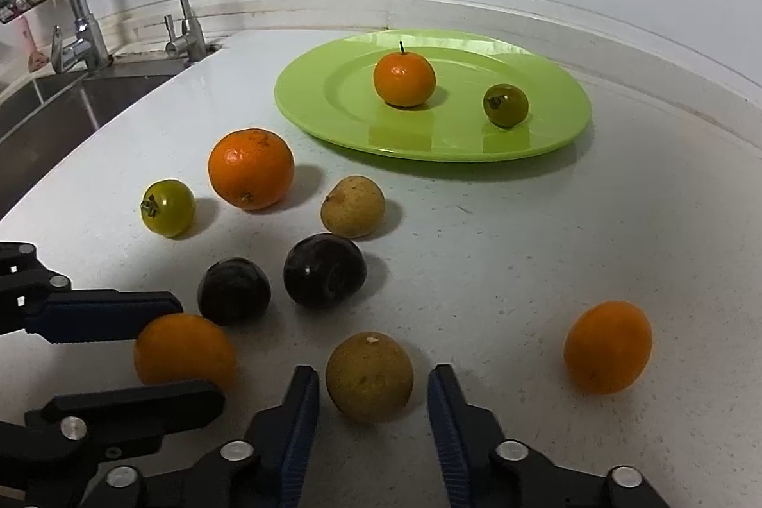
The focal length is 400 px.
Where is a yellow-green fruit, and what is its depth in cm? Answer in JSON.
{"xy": [368, 374], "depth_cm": 10.9}
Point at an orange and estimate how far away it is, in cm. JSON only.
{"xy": [607, 348], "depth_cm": 11.0}
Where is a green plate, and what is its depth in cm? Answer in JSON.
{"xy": [326, 93], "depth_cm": 25.3}
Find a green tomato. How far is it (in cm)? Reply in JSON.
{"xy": [169, 206], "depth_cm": 16.8}
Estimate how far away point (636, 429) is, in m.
0.11
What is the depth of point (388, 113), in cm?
23.9
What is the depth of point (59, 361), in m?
0.14
